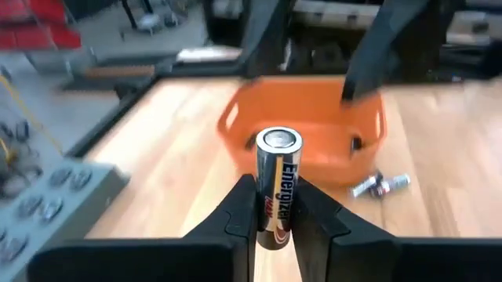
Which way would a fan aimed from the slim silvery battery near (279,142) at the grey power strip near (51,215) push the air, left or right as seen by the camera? left
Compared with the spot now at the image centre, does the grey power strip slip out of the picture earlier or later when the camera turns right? earlier
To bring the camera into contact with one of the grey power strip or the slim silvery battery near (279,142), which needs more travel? the grey power strip
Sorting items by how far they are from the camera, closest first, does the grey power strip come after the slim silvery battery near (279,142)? yes
